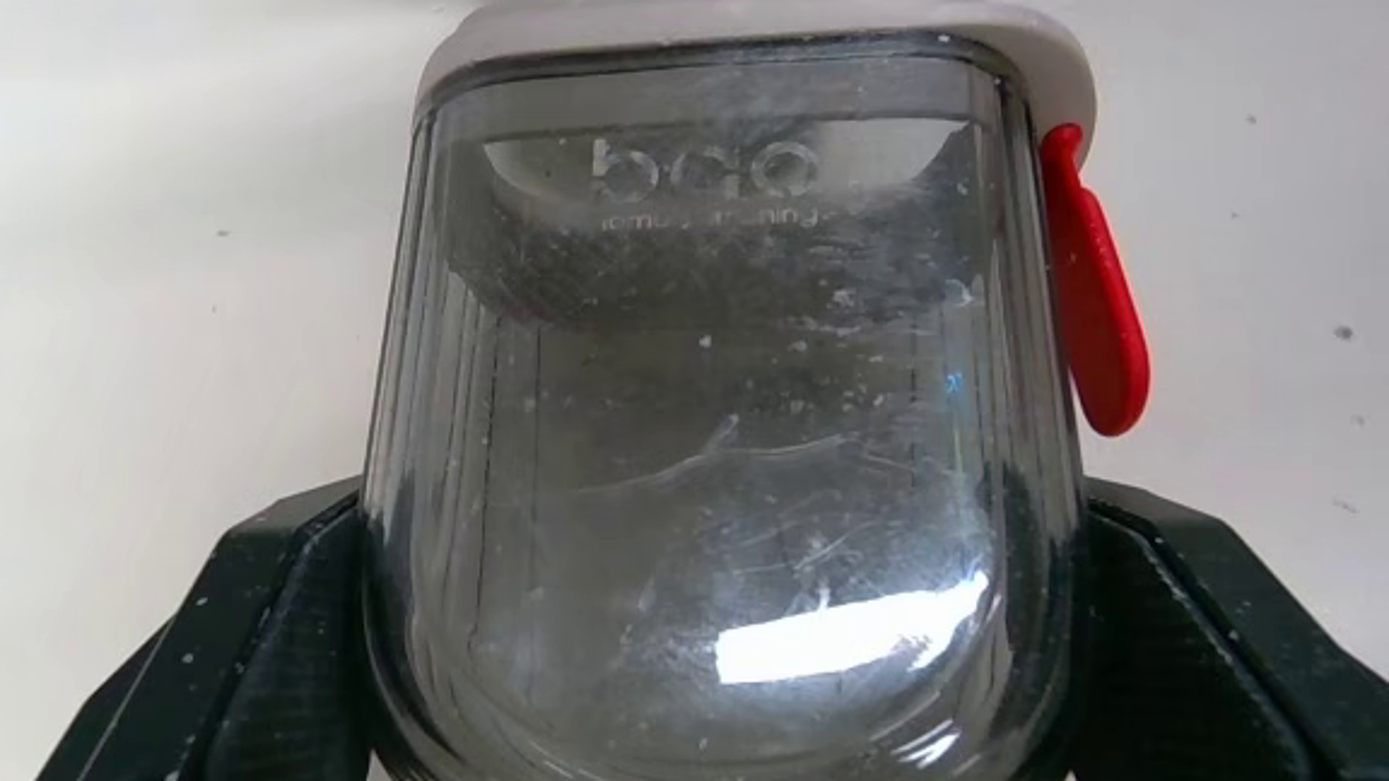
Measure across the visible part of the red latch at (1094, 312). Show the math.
True size ≈ 3.1 cm
Endpoints: (1042, 151), (1132, 429)
Size in pixels = √((1132 - 1042)² + (429 - 151)²) = 292 px
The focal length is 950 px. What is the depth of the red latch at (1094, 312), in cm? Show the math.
Depth = focal length · true size / size in pixels = 950 · 3.1 / 292 = 10.1 cm
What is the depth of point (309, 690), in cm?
7.4
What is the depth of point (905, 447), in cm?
8.0
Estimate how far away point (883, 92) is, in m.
0.089
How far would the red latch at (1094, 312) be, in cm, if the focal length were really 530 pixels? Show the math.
Depth = focal length · true size / size in pixels = 530 · 3.1 / 292 = 5.6 cm
